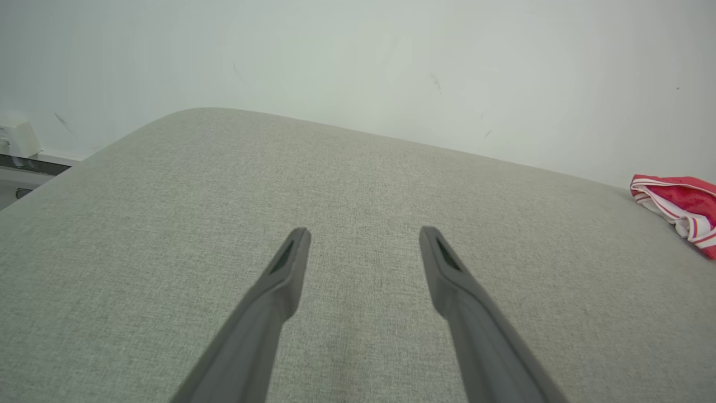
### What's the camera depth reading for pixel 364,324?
Roughly 17.8 cm.

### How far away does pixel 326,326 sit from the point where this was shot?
Roughly 17.5 cm.

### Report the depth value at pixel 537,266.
Roughly 23.5 cm.

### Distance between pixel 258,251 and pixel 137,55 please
Roughly 59.1 cm.

